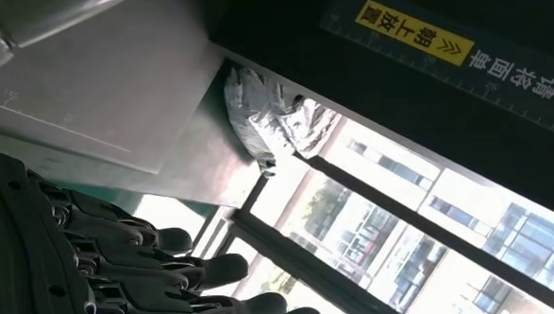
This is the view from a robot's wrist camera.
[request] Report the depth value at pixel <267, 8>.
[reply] 40.6 cm, roughly.
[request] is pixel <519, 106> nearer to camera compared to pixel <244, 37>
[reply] Yes
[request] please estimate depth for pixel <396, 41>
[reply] About 36.8 cm from the camera.
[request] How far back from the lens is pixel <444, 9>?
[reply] Somewhere near 36.4 cm.
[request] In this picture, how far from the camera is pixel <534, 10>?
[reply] 34.7 cm.
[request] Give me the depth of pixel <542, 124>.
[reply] Maybe 33.0 cm.
